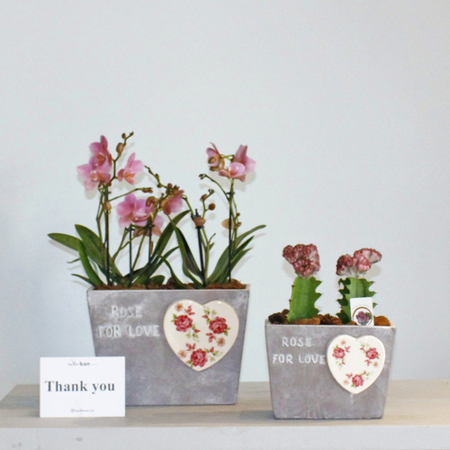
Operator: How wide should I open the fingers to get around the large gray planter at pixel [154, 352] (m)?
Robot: 0.198m
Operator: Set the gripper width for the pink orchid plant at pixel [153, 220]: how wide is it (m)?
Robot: 0.263m
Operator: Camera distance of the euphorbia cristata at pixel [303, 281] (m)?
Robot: 1.007m
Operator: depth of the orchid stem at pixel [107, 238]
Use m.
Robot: 1.058m
